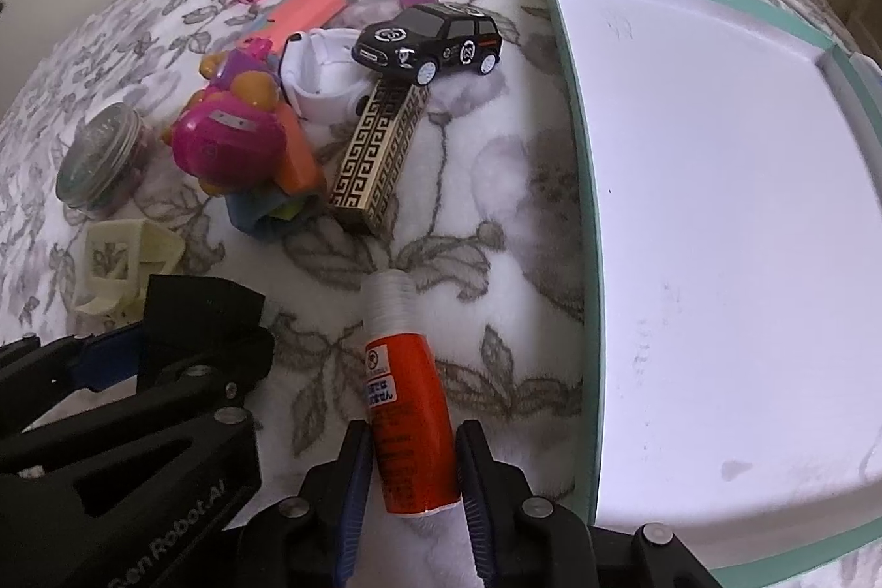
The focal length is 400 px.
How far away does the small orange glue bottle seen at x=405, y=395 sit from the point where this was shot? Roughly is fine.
approx. 0.11 meters
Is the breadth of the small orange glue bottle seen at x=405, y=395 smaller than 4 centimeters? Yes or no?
yes
